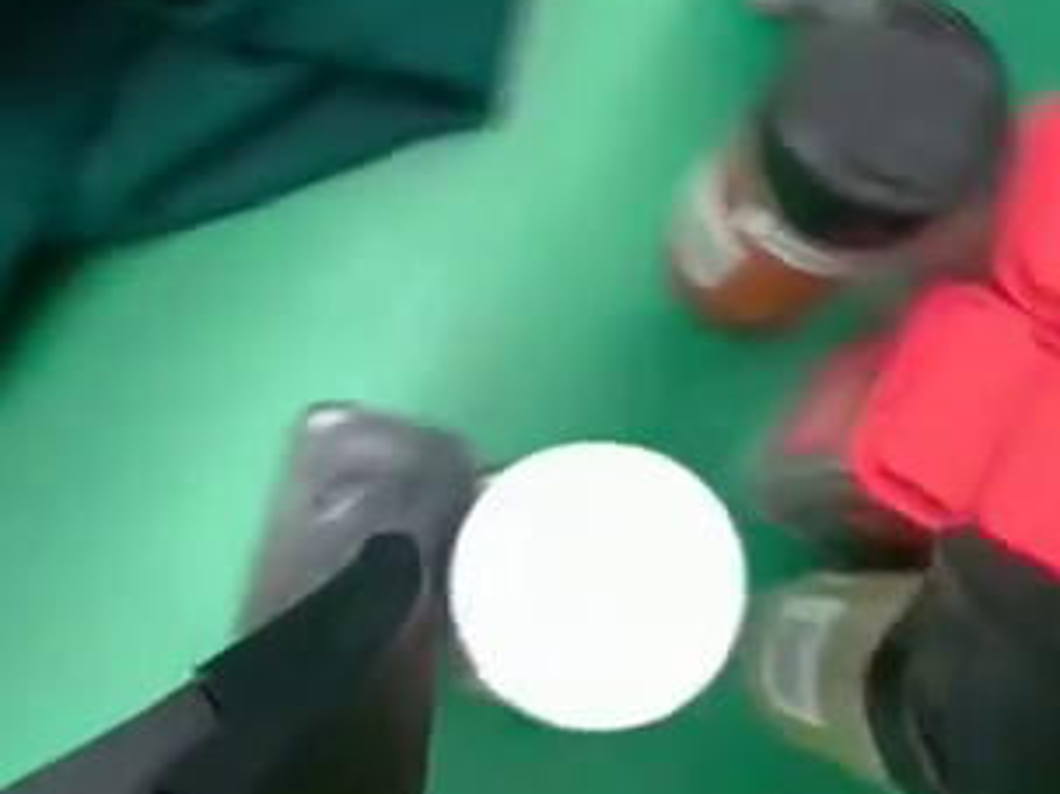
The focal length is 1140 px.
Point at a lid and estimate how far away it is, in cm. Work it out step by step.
Position in the image: (596, 557)
Edge pixels: (453, 587), (743, 587)
Span in pixels = 743 − 453 = 290 px
Physical span ≈ 4.7 cm
Distance = focal length × physical span ÷ span in pixels = 1140 × 4.7 ÷ 290 = 18.5 cm
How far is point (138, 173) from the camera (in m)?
0.269
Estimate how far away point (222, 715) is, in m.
0.069
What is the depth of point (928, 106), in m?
0.200
